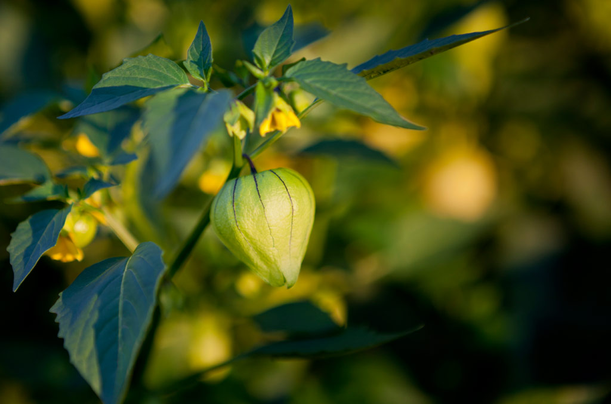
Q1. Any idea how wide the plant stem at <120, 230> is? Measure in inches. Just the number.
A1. 0.2

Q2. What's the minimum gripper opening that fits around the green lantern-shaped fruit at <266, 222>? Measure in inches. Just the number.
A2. 1.3

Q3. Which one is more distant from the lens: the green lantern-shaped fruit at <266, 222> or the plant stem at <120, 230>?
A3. plant stem

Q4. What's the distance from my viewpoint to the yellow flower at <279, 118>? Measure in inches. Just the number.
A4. 7.1

